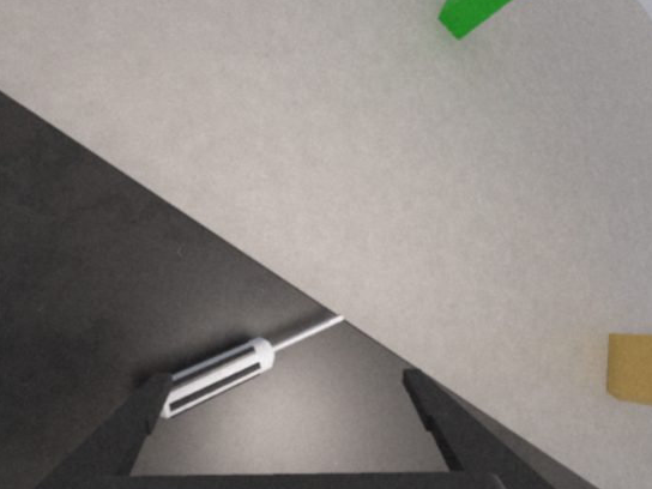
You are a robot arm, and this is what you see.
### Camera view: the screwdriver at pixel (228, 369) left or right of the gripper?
I'm going with left.

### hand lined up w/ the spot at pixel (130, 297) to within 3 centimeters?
Nope

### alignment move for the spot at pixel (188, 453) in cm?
Move 4.8 centimeters to the left and 5.0 centimeters down to align with the spot at pixel (188, 453).

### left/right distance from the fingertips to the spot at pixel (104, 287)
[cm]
8.8 centimeters to the left, approximately.

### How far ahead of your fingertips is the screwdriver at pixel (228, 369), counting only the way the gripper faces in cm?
2.1 centimeters more.

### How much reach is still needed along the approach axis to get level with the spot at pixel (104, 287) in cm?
2.9 centimeters from the fingertips.

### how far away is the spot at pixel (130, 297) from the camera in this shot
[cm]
Its depth is about 17.8 centimeters.

